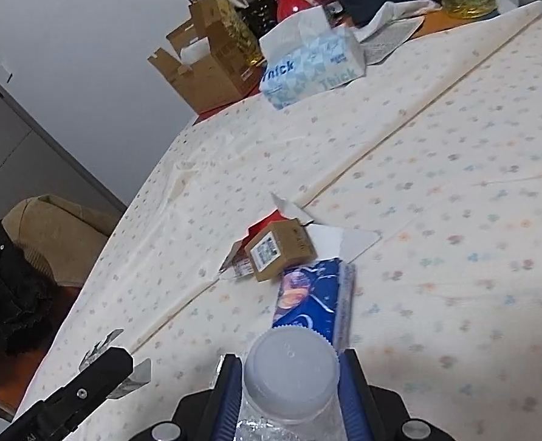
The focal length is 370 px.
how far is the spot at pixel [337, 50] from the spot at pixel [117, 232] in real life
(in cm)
44.7
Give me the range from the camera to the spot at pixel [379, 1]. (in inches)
21.6
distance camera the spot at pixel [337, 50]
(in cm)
43.7
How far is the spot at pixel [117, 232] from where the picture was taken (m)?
0.601
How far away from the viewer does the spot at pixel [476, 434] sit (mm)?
147
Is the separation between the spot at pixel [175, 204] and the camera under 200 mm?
No
